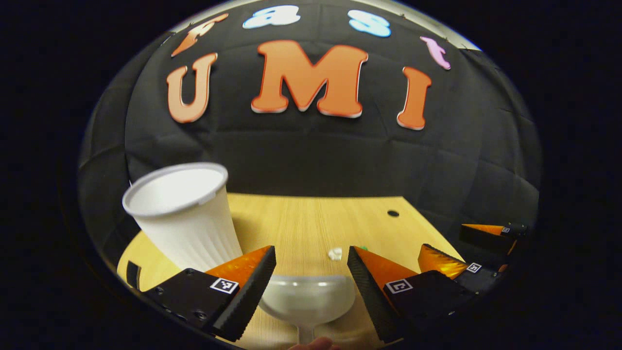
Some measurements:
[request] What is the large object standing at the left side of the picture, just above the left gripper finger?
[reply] It is a white cup with a ribbed lower part.
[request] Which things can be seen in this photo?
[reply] There is a white cup, a wooden table, black and orange gripper fingers, a clear rounded glass-like object, a small white scrap, and colourful letters on a black cloth.
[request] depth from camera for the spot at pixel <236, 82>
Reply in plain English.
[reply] Around 355 millimetres.
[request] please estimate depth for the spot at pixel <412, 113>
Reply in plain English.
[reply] It's roughly 441 millimetres from the lens.
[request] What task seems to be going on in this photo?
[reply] Handling tabletop objects with a gripper
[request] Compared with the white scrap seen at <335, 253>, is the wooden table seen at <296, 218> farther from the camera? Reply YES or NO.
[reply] YES
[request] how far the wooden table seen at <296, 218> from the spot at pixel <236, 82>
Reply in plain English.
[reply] Straight line: 524 millimetres.
